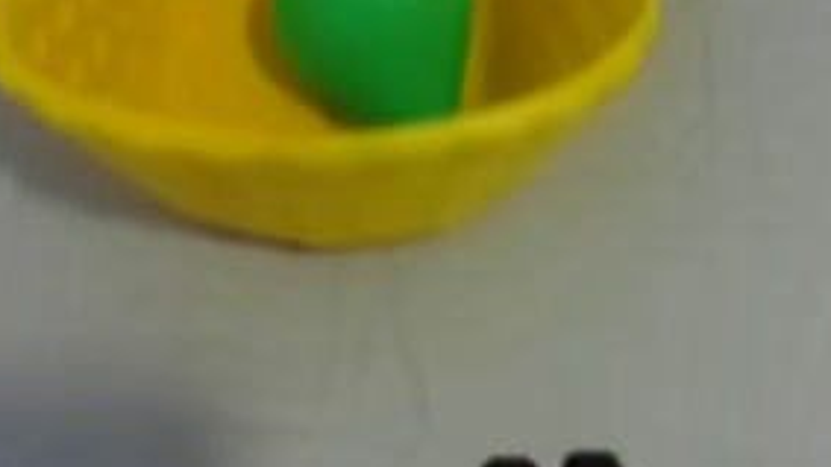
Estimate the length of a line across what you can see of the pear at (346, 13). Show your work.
Actual size ≈ 6.8 cm
Opposite edges: (274, 13), (474, 13)
Size in pixels = 474 - 274 = 200 px
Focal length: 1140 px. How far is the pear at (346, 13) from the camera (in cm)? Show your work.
Distance from the camera = focal length × actual size / size in pixels = 1140 × 6.8 / 200 = 38.8 cm
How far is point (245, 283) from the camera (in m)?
0.393
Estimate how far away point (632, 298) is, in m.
0.404
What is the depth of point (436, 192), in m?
0.329
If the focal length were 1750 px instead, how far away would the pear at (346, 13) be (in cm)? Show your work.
Distance from the camera = focal length × actual size / size in pixels = 1750 × 6.8 / 200 = 59.5 cm
